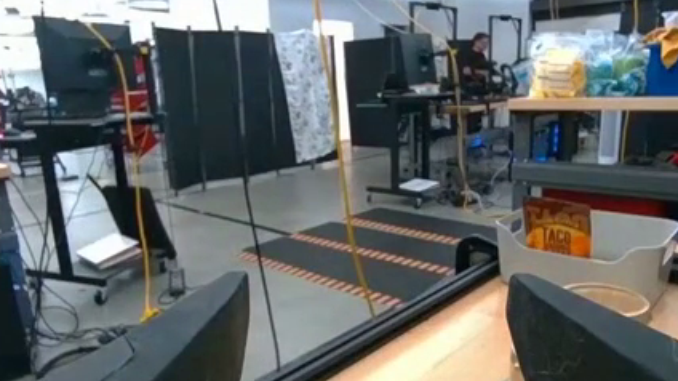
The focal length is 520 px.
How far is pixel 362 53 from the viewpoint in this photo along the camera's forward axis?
4.817 metres

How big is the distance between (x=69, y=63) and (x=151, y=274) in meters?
1.225

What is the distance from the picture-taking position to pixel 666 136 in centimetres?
227.3

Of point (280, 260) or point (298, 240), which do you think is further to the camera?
point (298, 240)

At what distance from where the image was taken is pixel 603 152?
2418 millimetres

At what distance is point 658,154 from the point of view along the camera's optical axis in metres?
2.309

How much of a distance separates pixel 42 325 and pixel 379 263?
181.9 cm

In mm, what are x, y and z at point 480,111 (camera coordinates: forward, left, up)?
(4589, -1238, 690)

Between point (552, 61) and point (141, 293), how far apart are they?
232.2 cm

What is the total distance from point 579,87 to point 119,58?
87.86 inches

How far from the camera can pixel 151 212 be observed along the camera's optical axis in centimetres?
299.6

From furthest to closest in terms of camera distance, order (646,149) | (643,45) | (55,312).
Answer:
(55,312)
(646,149)
(643,45)

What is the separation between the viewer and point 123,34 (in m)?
2.765

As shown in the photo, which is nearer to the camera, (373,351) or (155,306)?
(373,351)

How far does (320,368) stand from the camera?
1.517ft

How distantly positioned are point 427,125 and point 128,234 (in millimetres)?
2539

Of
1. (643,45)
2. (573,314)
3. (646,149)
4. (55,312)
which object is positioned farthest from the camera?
(55,312)

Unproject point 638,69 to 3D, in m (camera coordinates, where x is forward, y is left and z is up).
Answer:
(2.140, -1.227, 0.493)

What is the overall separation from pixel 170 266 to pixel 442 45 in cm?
297.5

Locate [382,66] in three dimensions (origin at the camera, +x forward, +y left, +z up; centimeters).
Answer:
(464.0, -38.6, 109.1)

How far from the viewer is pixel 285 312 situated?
251.2cm

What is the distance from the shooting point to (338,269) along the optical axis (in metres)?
3.048

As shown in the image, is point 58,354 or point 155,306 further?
point 155,306
